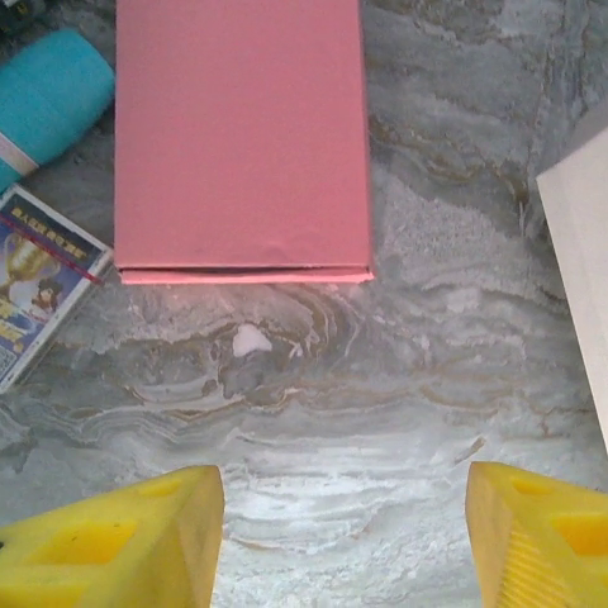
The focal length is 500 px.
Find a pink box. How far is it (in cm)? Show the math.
Pixel: (243, 133)
Edges: (117, 141), (367, 141)
Span in the image = 367 - 117 = 250 px
True span ≈ 13.2 cm
Depth = focal length * true span / span in the image = 500 * 13.2 / 250 = 26.4 cm
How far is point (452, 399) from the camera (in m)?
0.304
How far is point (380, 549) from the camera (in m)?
0.286
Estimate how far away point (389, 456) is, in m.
0.292
